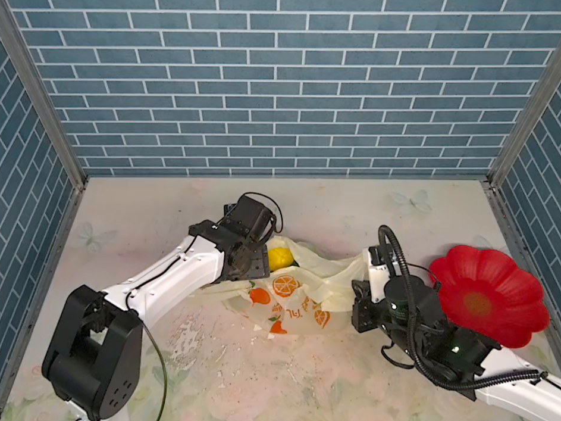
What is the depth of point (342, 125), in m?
1.13
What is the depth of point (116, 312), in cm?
49.4
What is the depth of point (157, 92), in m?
1.05
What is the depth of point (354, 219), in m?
1.16
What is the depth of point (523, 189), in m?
1.16
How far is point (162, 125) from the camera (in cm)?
113.2
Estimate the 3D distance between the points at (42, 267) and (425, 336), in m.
0.93
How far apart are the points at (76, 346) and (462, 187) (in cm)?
108.1
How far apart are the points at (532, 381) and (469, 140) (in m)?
0.81
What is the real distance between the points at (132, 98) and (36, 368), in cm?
64.0
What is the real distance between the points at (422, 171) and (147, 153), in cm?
78.4
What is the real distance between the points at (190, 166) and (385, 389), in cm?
77.0
